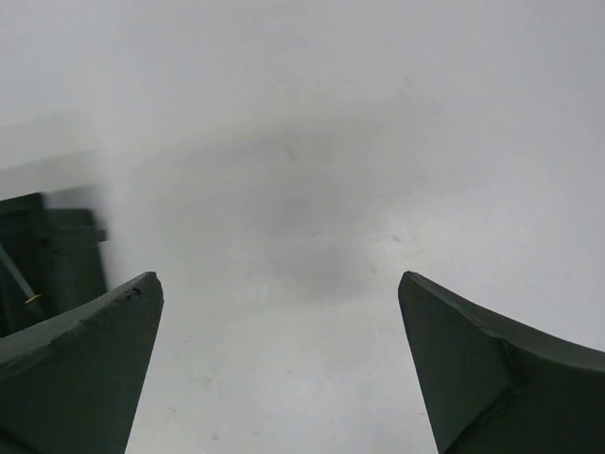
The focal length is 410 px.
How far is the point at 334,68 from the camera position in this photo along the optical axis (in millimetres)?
339

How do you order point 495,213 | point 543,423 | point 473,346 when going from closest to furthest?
point 543,423
point 473,346
point 495,213

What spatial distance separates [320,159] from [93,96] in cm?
20.5

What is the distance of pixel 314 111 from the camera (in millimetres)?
341

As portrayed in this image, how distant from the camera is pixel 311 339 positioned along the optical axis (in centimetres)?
34.7

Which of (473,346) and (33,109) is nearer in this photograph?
(473,346)

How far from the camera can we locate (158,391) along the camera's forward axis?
1.157ft

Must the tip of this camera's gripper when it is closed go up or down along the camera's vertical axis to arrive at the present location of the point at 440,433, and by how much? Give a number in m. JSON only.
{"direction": "down", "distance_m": 0.038}

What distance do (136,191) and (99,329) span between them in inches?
10.78

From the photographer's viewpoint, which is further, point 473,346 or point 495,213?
point 495,213

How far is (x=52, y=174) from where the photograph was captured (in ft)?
1.144

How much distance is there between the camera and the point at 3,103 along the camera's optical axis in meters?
0.348

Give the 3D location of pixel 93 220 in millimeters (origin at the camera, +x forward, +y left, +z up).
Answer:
(341, 179, 5)

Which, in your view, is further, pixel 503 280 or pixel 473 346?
pixel 503 280

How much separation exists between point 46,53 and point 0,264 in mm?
189

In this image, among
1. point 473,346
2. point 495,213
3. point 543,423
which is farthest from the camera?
point 495,213

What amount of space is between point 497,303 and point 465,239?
59mm

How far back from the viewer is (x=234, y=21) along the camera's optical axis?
1.117 feet

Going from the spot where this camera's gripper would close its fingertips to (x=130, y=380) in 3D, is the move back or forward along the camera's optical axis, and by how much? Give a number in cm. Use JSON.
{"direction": "back", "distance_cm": 3.3}

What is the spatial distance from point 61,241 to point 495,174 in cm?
33.8

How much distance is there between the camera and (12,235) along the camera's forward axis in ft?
1.117

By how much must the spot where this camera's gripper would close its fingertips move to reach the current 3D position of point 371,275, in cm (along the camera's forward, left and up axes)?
(19.5, -6.5, -2.1)

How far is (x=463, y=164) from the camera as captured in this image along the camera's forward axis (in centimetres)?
33.8

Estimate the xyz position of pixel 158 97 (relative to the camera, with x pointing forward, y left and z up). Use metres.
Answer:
(0.344, 0.124, 0.111)

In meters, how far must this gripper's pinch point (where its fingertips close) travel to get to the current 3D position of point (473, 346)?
0.072

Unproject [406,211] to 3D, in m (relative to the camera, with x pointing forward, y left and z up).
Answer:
(0.341, -0.085, 0.013)

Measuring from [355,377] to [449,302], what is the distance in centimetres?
25.9
